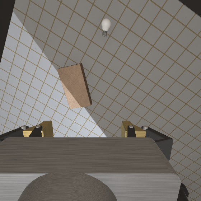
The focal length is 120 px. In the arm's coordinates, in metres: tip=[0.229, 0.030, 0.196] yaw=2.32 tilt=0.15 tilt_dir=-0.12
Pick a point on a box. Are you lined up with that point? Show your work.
Box: at (75, 86)
Where the gripper would land: (103, 83)
Error right in the image ≈ -0.078 m
Error up in the image ≈ -0.004 m
Image right, in the arm's axes = (cos(yaw), sin(yaw)) = (cos(2.32), sin(2.32)) = (-0.681, 0.732)
Image up, in the arm's axes = (-sin(yaw), cos(yaw)) = (-0.732, -0.681)
Move = error right · image right + error up · image up = -0.078 · (-0.681, 0.732) + (-0.004) · (-0.732, -0.681) = (0.056, -0.054) m
Target = tip + move = (0.229, 0.030) + (0.056, -0.054) = (0.285, -0.024) m
Distance to move = √(0.056² + (-0.054)²) = 0.078 m
Lined up (within 0.02 m)? 0.078 ≥ 0.02, so no
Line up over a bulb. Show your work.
Bulb: at (105, 26)
Where the gripper would land: (103, 83)
Error right in the image ≈ 0.005 m
Error up in the image ≈ 0.139 m
Image right, in the arm's axes = (cos(yaw), sin(yaw)) = (cos(2.32), sin(2.32)) = (-0.681, 0.732)
Image up, in the arm's axes = (-sin(yaw), cos(yaw)) = (-0.732, -0.681)
Move = error right · image right + error up · image up = 0.005 · (-0.681, 0.732) + 0.139 · (-0.732, -0.681) = (-0.105, -0.091) m
Target = tip + move = (0.229, 0.030) + (-0.105, -0.091) = (0.124, -0.061) m
Distance to move = √((-0.105)² + (-0.091)²) = 0.139 m
Lined up already (within 0.02 m)? 0.139 ≥ 0.02, so no
